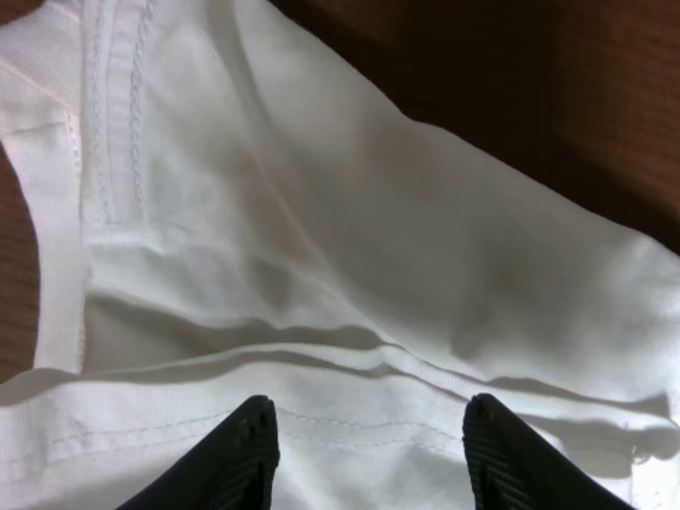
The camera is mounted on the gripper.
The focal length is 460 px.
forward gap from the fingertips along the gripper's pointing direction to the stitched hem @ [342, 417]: 1.0 inches.
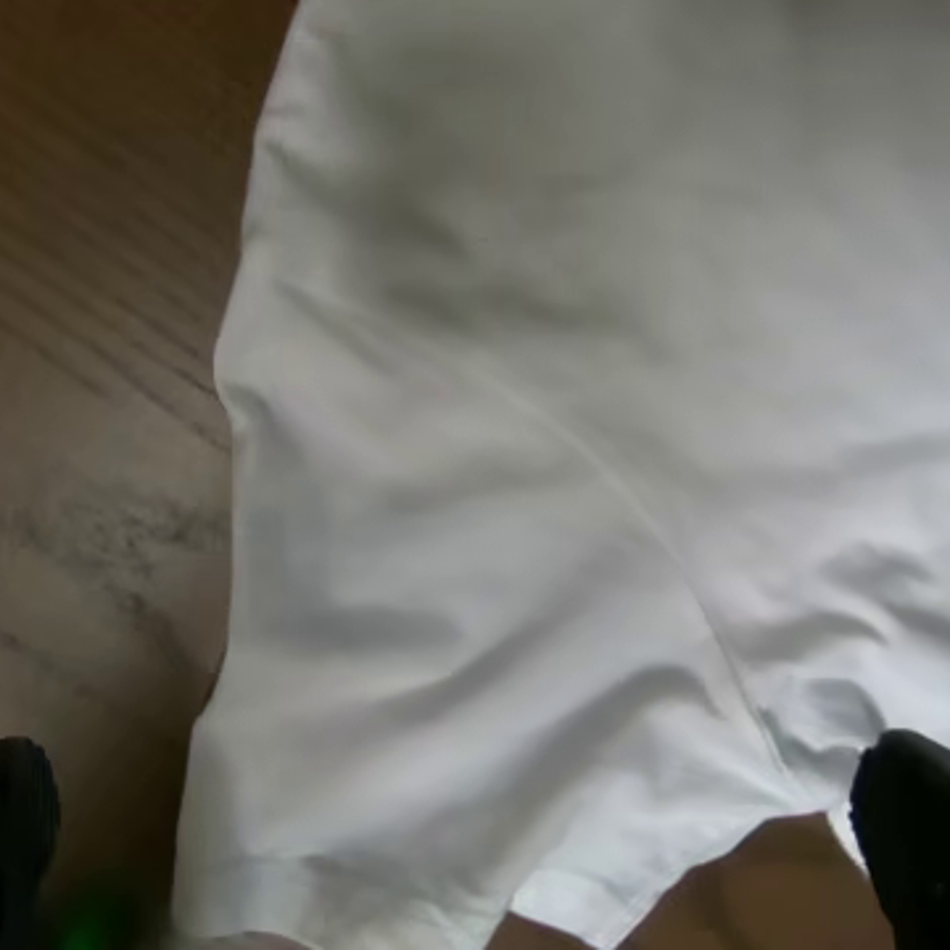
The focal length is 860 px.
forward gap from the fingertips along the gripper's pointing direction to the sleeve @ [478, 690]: 4.7 inches.
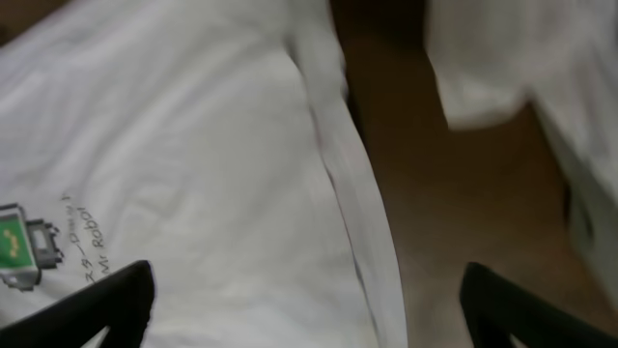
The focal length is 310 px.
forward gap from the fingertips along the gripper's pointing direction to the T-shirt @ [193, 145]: 7.6 inches.
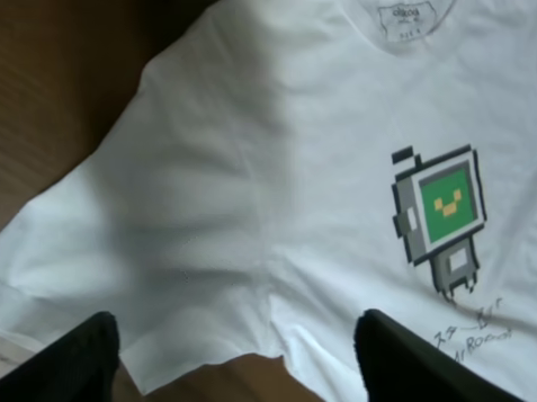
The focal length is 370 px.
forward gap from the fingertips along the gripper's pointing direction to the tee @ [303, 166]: 7.2 inches.
